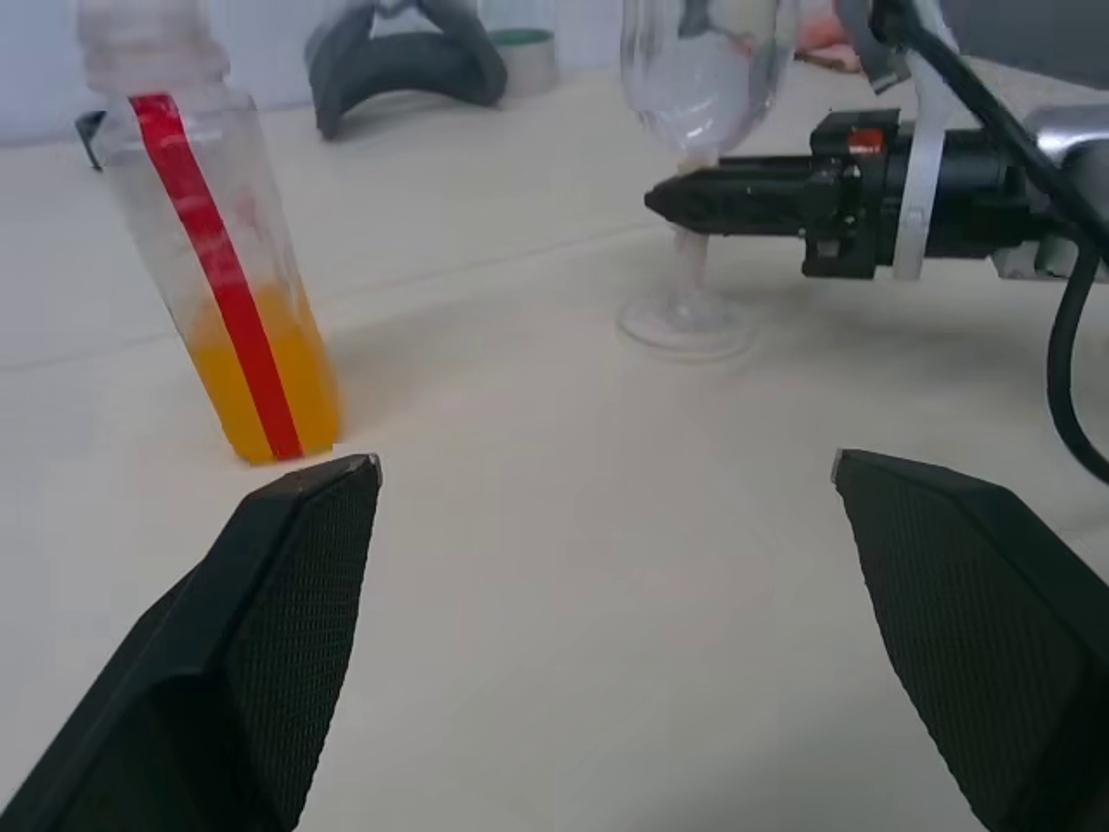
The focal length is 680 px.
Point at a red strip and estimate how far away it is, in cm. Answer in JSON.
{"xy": [160, 120], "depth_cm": 19.4}
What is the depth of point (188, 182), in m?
0.201
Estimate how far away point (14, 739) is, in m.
0.193
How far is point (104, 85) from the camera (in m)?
0.193
